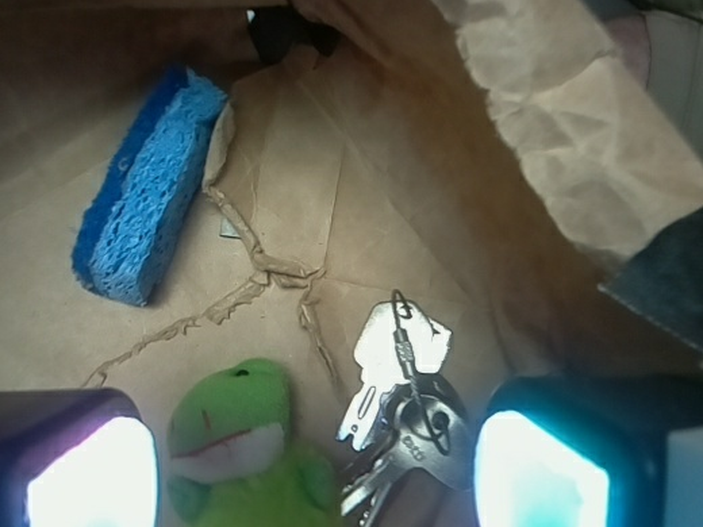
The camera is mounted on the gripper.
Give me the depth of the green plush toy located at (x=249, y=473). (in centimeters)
11.2 cm
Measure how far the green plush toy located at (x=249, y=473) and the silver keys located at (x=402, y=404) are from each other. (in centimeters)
5.8 cm
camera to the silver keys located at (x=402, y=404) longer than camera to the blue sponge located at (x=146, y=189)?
yes
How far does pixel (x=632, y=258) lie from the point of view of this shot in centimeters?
6.8 cm
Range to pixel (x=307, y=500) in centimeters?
11.4 cm
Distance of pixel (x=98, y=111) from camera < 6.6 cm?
no
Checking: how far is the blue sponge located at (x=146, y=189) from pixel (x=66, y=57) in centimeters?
5.7 cm
